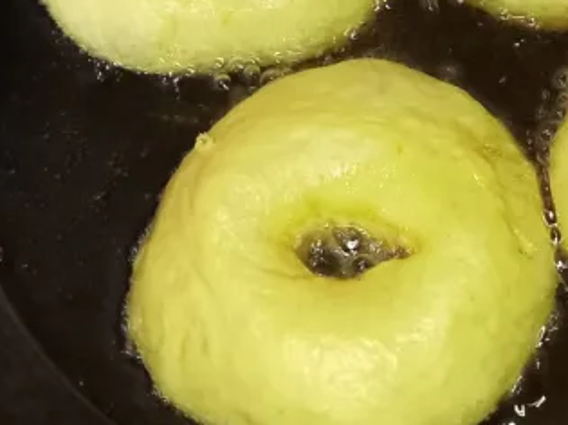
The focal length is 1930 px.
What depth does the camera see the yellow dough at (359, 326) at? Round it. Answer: ~0.44 m
